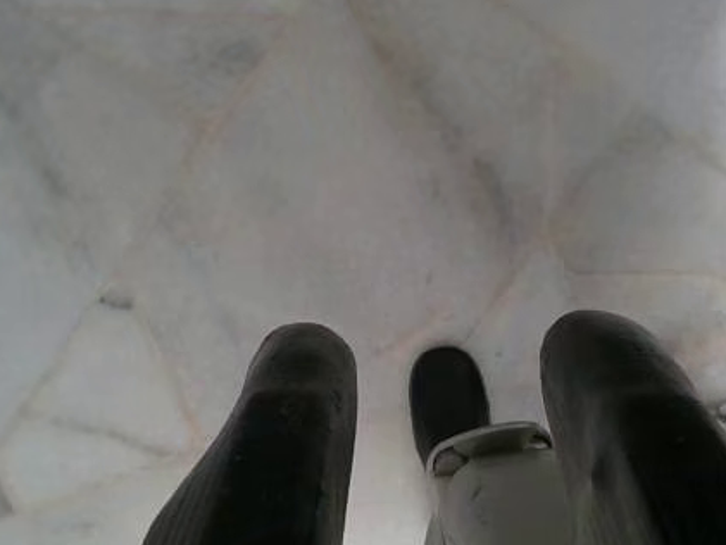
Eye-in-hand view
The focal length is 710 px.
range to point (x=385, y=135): 674 millimeters
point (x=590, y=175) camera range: 646 millimeters
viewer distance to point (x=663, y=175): 640 millimeters
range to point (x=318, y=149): 679 millimeters
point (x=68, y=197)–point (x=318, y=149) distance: 241 millimeters
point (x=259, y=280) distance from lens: 667 millimeters
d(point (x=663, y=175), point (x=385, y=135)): 260 millimeters
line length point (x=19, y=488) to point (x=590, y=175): 623 millimeters
